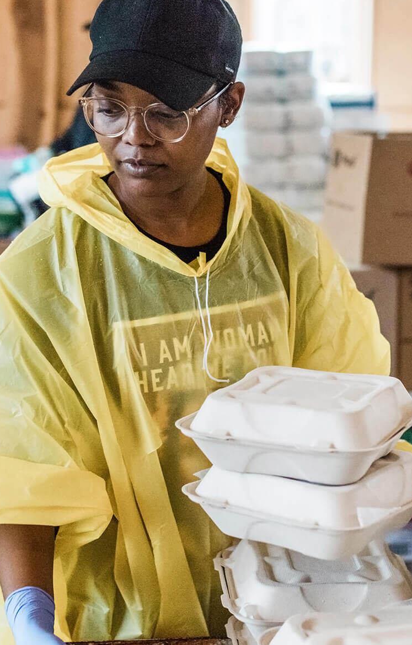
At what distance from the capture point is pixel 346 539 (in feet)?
3.26

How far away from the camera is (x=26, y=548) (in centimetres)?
117

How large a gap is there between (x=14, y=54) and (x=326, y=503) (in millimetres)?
3169

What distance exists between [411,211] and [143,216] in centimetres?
165

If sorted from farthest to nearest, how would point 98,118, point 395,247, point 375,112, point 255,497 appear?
point 375,112 → point 395,247 → point 98,118 → point 255,497

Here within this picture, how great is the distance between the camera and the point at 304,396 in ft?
3.52

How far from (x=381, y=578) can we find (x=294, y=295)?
19.7 inches

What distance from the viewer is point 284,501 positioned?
103 centimetres

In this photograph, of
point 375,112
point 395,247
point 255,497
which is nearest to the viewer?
point 255,497

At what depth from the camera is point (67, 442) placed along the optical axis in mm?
1240

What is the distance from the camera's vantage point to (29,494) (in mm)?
1148

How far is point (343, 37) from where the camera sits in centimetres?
410

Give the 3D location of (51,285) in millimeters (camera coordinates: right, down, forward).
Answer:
(-217, -52, 1253)

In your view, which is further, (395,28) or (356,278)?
(395,28)

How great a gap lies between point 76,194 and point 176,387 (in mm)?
320

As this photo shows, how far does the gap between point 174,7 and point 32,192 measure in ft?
7.53

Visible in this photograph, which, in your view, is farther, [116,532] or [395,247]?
[395,247]

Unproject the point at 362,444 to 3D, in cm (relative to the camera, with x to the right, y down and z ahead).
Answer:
(17, 13, 98)

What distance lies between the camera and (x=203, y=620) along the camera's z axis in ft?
4.36

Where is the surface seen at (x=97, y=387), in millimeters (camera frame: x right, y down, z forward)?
(-150, 91, 1237)

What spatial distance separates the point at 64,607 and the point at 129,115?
0.72 meters

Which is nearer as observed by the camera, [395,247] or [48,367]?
[48,367]

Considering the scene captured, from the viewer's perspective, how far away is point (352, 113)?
3611 mm
